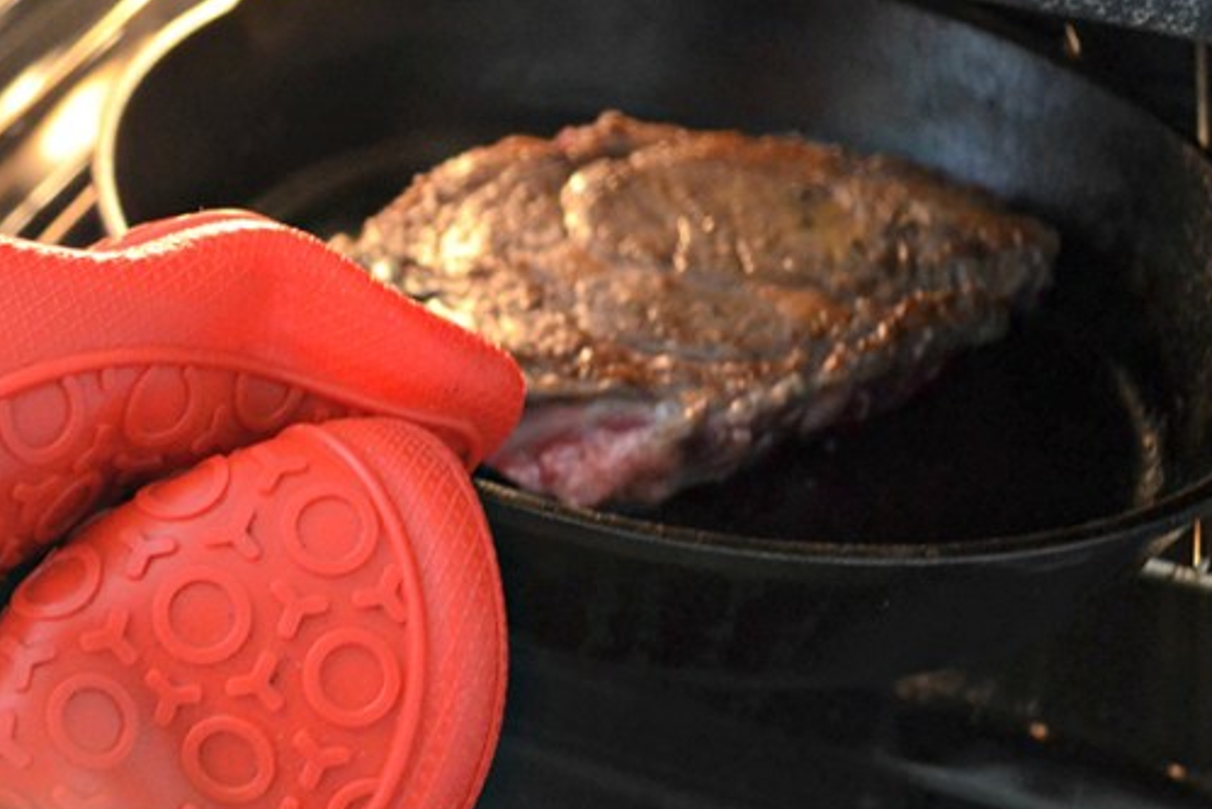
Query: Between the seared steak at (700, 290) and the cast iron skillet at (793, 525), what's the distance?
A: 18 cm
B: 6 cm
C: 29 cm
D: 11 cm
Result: B
